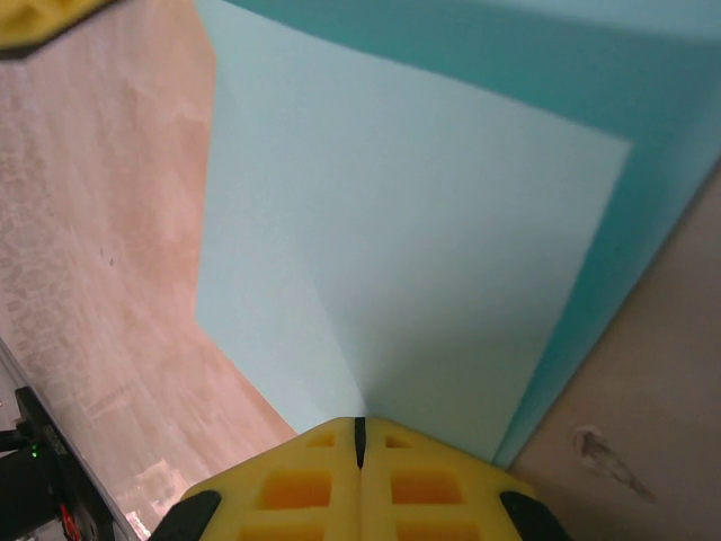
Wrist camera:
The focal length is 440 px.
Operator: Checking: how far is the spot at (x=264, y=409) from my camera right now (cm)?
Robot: Approximately 12.3 centimetres.
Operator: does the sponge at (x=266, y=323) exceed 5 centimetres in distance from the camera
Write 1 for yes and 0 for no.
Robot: Sponge not found.
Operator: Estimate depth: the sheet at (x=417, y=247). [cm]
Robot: Approximately 7.5 centimetres.
